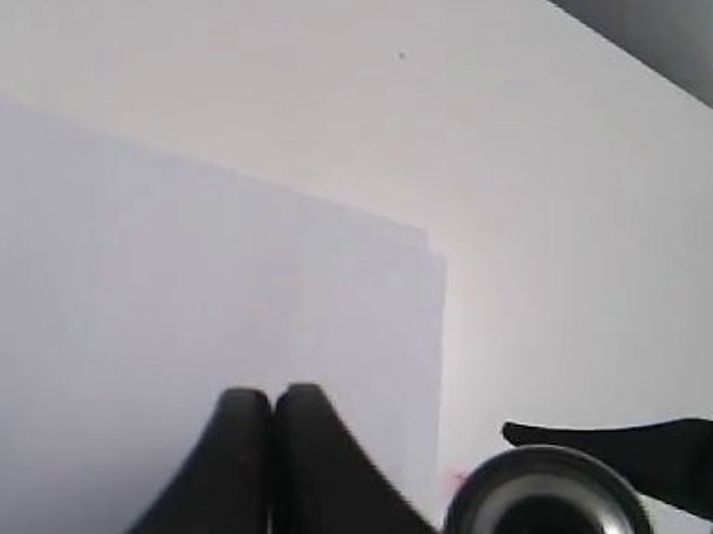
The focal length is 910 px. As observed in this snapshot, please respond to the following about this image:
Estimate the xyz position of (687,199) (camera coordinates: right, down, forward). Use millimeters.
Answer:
(230, -48, 671)

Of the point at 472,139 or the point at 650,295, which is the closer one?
the point at 472,139

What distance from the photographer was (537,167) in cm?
54.8

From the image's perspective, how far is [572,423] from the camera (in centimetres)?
53.7

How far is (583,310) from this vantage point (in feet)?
1.842

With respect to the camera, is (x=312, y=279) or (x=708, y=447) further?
(x=312, y=279)

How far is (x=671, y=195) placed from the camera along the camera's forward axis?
2.146 feet

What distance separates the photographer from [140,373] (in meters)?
0.345

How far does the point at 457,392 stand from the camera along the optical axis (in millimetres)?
471

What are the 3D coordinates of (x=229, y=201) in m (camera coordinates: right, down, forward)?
(-0.054, -0.028, 0.384)

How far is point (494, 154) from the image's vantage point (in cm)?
52.1

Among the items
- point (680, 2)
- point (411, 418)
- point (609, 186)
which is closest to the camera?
point (411, 418)

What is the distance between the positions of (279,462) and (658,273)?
0.567m

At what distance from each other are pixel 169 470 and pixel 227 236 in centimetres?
9.8

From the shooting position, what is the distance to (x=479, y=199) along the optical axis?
0.506m

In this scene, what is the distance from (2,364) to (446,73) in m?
0.292

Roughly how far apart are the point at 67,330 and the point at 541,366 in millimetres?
289

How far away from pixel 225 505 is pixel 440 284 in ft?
1.290

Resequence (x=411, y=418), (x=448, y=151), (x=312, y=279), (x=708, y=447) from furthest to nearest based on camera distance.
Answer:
(x=448, y=151) → (x=411, y=418) → (x=312, y=279) → (x=708, y=447)

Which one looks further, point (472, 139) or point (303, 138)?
point (472, 139)

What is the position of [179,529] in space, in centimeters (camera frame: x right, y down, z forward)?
(-1.6, 2.3, 8.0)

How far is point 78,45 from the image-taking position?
34.2 cm

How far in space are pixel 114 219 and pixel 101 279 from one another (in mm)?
24
